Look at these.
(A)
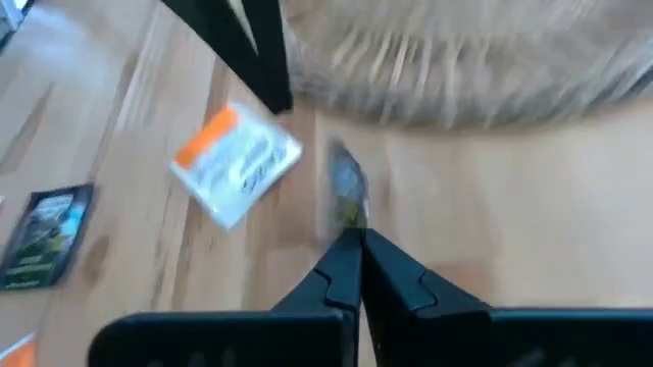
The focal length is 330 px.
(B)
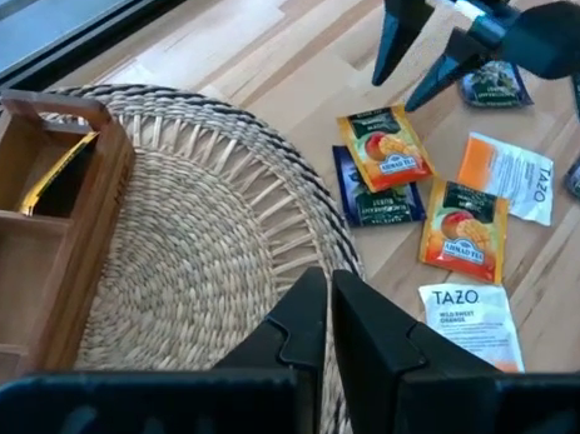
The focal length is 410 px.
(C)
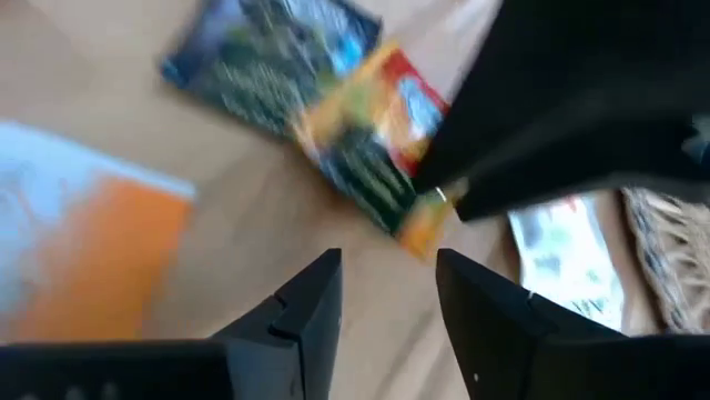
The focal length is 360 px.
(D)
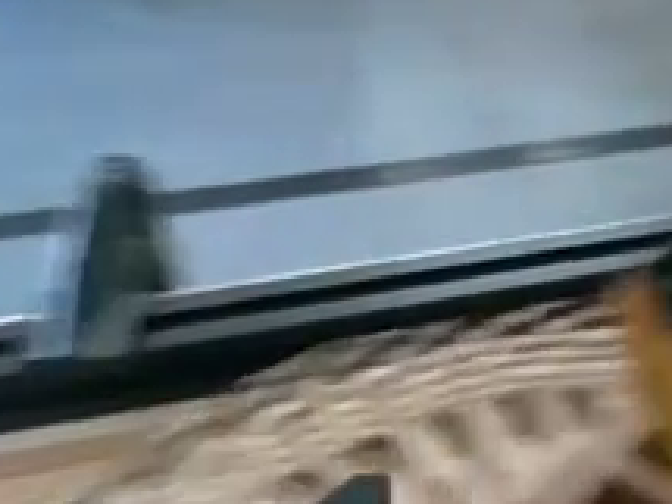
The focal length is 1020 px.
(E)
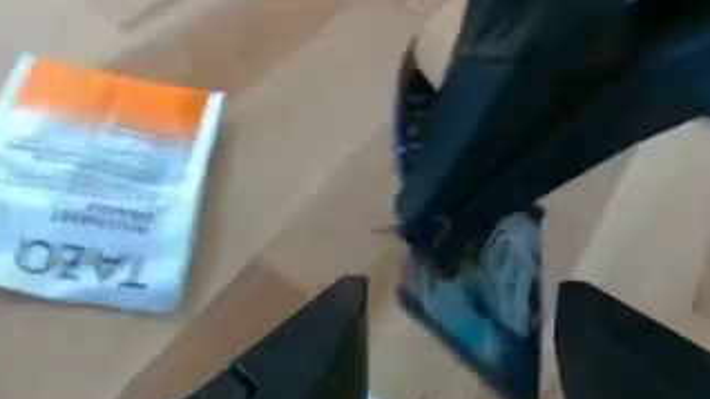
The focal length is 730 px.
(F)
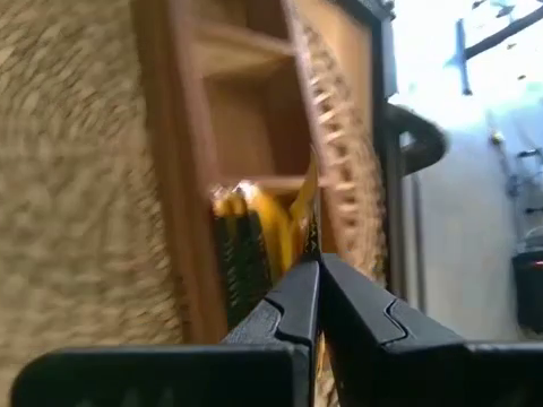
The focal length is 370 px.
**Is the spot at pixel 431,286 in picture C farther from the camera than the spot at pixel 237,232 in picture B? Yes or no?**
no

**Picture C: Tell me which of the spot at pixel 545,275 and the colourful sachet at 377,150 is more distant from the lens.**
spot at pixel 545,275

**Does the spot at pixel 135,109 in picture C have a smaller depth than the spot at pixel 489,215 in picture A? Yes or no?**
yes

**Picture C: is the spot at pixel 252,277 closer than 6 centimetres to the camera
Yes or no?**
no

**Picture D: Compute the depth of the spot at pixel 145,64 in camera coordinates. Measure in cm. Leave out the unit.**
222

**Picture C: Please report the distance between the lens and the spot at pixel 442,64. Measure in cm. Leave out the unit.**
18

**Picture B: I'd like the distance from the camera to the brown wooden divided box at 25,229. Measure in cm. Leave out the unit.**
27

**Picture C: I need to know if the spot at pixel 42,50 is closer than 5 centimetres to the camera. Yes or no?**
no

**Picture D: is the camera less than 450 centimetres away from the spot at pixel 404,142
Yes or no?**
yes

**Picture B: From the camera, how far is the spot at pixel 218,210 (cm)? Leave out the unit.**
31

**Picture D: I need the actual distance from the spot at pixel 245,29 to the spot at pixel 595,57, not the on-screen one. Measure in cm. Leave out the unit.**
76

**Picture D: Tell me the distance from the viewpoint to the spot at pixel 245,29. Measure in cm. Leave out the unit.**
231

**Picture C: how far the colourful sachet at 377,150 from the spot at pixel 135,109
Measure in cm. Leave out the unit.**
8

